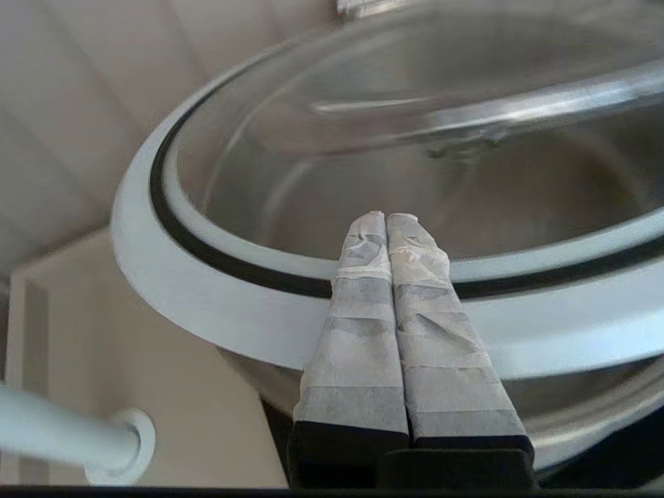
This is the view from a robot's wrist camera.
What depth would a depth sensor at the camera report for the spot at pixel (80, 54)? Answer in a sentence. The scene depth at the spot at pixel (80, 54) is 34.4 centimeters.
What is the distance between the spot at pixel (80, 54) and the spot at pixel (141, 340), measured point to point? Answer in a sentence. Between the spot at pixel (80, 54) and the spot at pixel (141, 340), the distance is 23.3 centimeters.
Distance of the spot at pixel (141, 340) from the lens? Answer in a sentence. In this image, the depth of the spot at pixel (141, 340) is roughly 39.4 centimeters.
